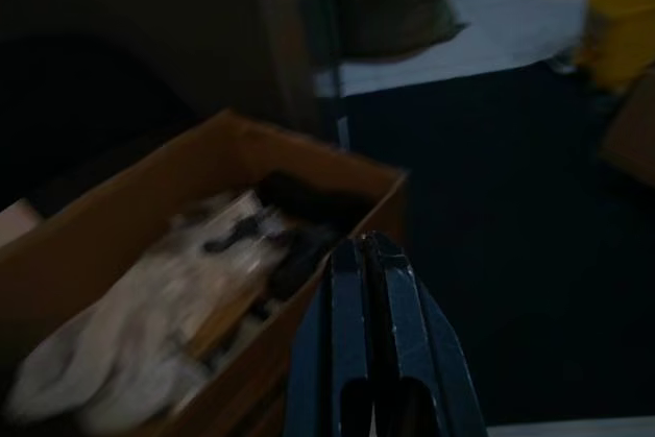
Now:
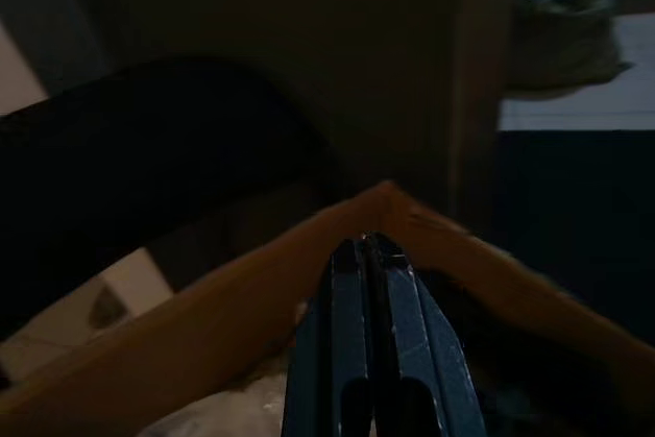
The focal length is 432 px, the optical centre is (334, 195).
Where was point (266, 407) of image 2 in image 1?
[141, 275]
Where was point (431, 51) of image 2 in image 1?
[241, 7]
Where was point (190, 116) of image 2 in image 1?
[48, 80]
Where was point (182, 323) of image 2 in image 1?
[66, 235]
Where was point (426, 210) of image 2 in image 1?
[252, 124]
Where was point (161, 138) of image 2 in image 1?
[24, 100]
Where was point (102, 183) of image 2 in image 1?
out of view
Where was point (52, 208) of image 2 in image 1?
out of view
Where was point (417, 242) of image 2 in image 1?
[255, 153]
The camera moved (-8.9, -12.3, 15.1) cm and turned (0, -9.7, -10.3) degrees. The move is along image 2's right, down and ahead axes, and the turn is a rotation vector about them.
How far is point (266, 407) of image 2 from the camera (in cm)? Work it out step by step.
Same point in image 1: (141, 275)
Lens distortion: small
Without the rotation = (141, 275) rotated by (0, 9.7, 10.3) degrees = (213, 243)
Disparity in y = 243 − 407 = -164 px
Pixels from centre = 243 − 195 = 48 px
Depth = (focal length × move down − pixels from centre × move ahead) / disparity = (432 × (-12.3) − 48 × 15.1) / (-164) = (-5313.6 − 724.8) / (-164) = -6038.4 / (-164) = 36.8 cm
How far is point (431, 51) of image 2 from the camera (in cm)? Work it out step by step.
Same point in image 1: (241, 7)
Lens distortion: small
Without the rotation = (241, 7) rotated by (0, 9.7, 10.3) degrees = (349, 3)
Disparity in x = 349 − 431 = -82 px
Pixels from centre = 349 − 334 = 15 px
Depth = (focal length × move right − pixels from centre × move ahead) / disparity = (432 × (-8.9) − 15 × 15.1) / (-82) = (-3844.8 − 226.5) / (-82) = -4071.3 / (-82) = 49.7 cm
